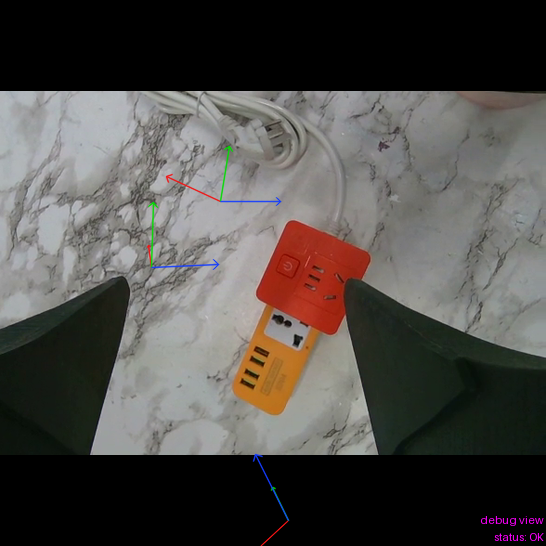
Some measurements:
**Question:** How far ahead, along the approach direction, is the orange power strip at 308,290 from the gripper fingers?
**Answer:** 4.6 cm

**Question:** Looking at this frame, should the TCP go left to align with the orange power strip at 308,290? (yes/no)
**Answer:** no

